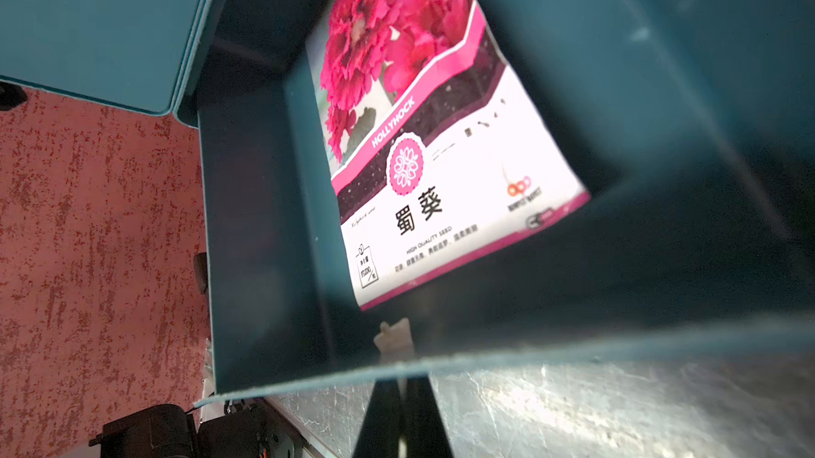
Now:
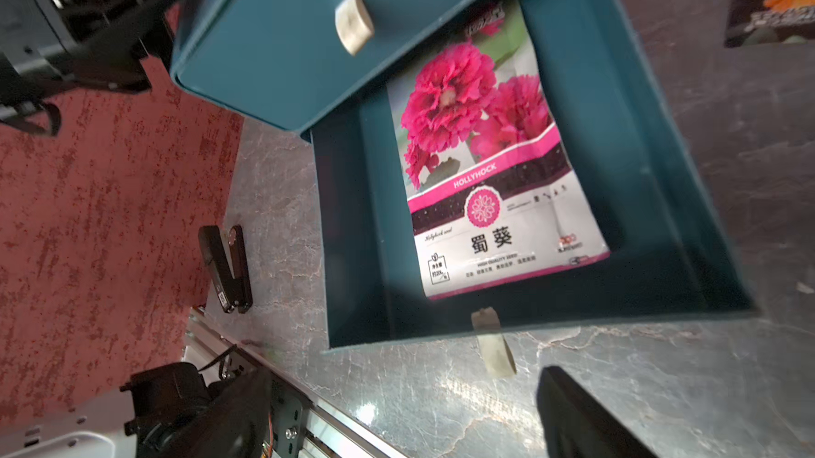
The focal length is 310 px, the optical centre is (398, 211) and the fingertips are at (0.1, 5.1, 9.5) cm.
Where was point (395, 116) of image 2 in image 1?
[315, 79]
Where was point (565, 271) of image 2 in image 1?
[522, 241]
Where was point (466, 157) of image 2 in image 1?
[381, 100]
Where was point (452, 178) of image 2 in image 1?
[370, 136]
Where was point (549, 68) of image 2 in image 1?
out of view
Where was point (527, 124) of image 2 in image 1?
[449, 25]
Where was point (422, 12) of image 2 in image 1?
out of view
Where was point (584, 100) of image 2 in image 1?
out of view
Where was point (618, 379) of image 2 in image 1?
[670, 406]
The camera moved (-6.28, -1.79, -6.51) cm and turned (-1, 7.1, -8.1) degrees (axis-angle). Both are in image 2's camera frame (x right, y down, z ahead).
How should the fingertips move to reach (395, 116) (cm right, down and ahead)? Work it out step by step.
Same point in image 1: (315, 79)
Lens distortion: small
Without the rotation = (315, 79) rotated by (1, -7.1, 8.1) degrees = (293, 54)
Shift in x = 293 - 395 = -102 px
Pixels from centre = 293 - 398 = -105 px
Depth = (focal length * move right - pixels from centre * move ahead) / shift = (310 * (-6.28) - (-105) * (-6.51)) / (-102) = (-1946.8 - 683.55) / (-102) = -2630.35 / (-102) = 25.8 cm
Right of the camera: about -0.3 cm
Down from the camera: about -7.4 cm
From the fingertips = (right, down, depth) - fingertips = (-0.3, -7.4, 25.8) - (0.1, 5.1, 9.5) = (-0.4, -12.5, 16.3) cm
Between the fingers? no
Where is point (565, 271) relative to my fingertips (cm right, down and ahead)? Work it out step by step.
Same point in image 1: (522, 241)
Lens distortion: small
Without the rotation = (522, 241) rotated by (1, -7.1, 8.1) degrees = (474, 248)
Shift in x = 474 - 565 = -91 px
Pixels from centre = 474 - 398 = 76 px
Depth = (focal length * move right - pixels from centre * move ahead) / shift = (310 * (-6.28) - 76 * (-6.51)) / (-91) = (-1946.8 - (-494.76)) / (-91) = -1452.04 / (-91) = 16.0 cm
Right of the camera: about 8.6 cm
Down from the camera: about 2.9 cm
From the fingertips = (right, down, depth) - fingertips = (8.6, 2.9, 16.0) - (0.1, 5.1, 9.5) = (8.5, -2.2, 6.5) cm
Between the fingers? no
